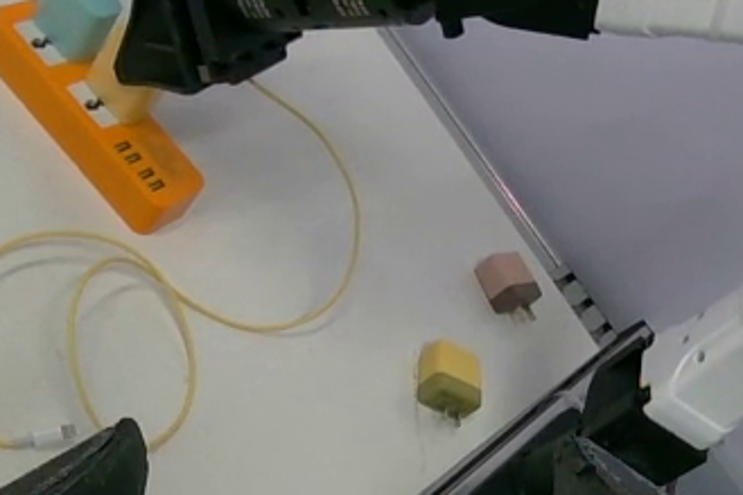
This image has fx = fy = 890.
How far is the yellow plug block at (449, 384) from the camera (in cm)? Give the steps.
Physical span: about 5.3 cm
Edge pixels: (447, 414), (453, 342)
Span in pixels = sqrt((453 - 447)^2 + (414 - 342)^2) = 72 px
Depth = focal length * physical span / span in pixels = 890 * 5.3 / 72 = 65.5 cm
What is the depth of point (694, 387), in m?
0.499
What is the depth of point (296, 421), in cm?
56.1
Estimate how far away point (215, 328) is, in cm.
55.6
